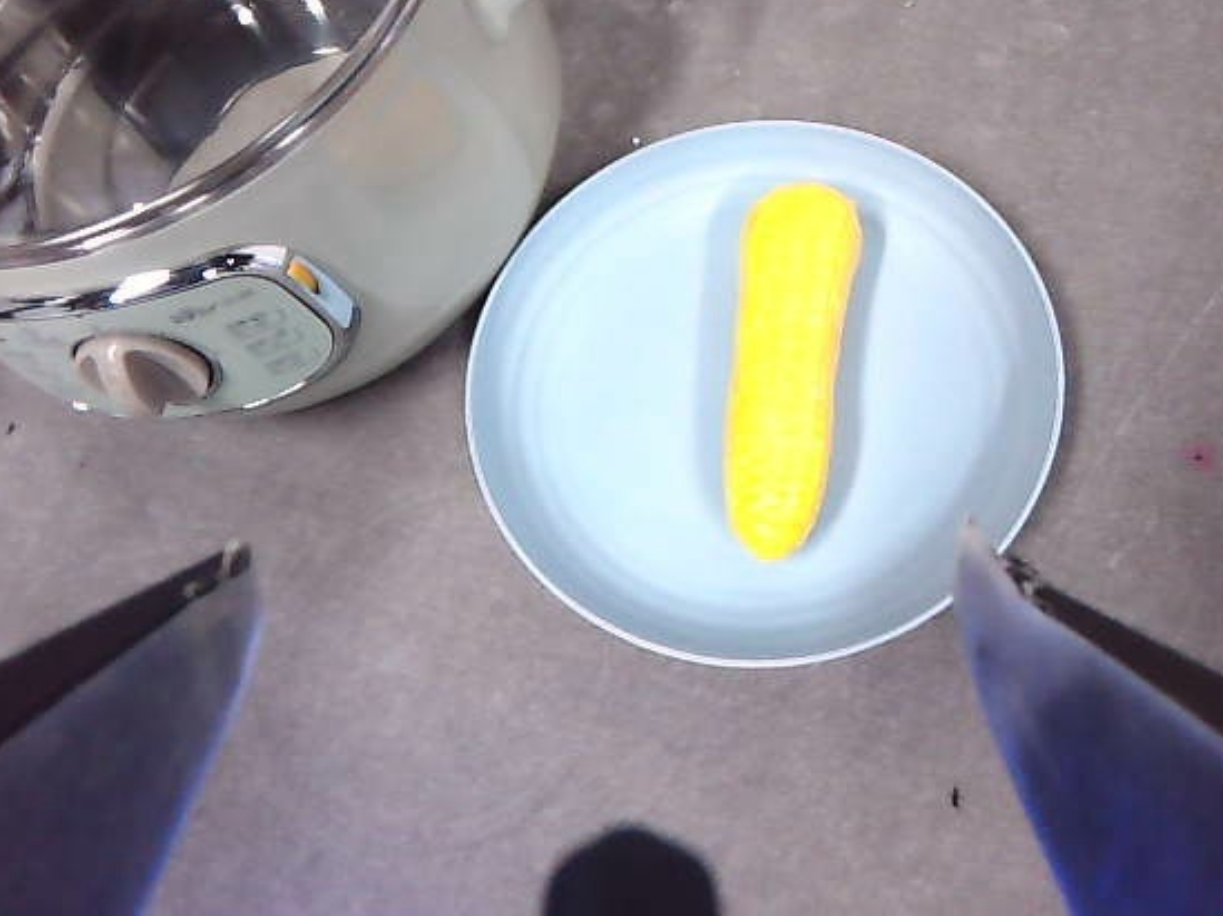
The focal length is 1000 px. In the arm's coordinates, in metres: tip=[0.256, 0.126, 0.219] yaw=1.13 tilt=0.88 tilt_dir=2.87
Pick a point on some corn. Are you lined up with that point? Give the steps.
Corn: pixel (791, 366)
Where the gripper would land if lowered vertically: (733, 769)
Error right in the image ≈ 0.028 m
Error up in the image ≈ 0.116 m
Image right, in the arm's axes = (cos(yaw), sin(yaw)) = (cos(1.13), sin(1.13)) = (0.427, 0.904)
Image up, in the arm's axes = (-sin(yaw), cos(yaw)) = (-0.904, 0.427)
Move = error right · image right + error up · image up = 0.028 · (0.427, 0.904) + 0.116 · (-0.904, 0.427) = (-0.093, 0.075) m
Target = tip + move = (0.256, 0.126) + (-0.093, 0.075) = (0.163, 0.201) m
Length of the move = √((-0.093)² + 0.075²) = 0.119 m
Lined up (within 0.02 m)? 0.119 ≥ 0.02, so no
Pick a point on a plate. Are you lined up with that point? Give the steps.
Plate: pixel (598, 359)
Where the gripper would land if lowered vertically: (733, 769)
Error right in the image ≈ -0.043 m
Error up in the image ≈ 0.143 m
Image right, in the arm's axes = (cos(yaw), sin(yaw)) = (cos(1.13), sin(1.13)) = (0.427, 0.904)
Image up, in the arm's axes = (-sin(yaw), cos(yaw)) = (-0.904, 0.427)
Move = error right · image right + error up · image up = -0.043 · (0.427, 0.904) + 0.143 · (-0.904, 0.427) = (-0.148, 0.022) m
Target = tip + move = (0.256, 0.126) + (-0.148, 0.022) = (0.108, 0.148) m
Length of the move = √((-0.148)² + 0.022²) = 0.150 m
Lined up (within 0.02 m)? 0.150 ≥ 0.02, so no
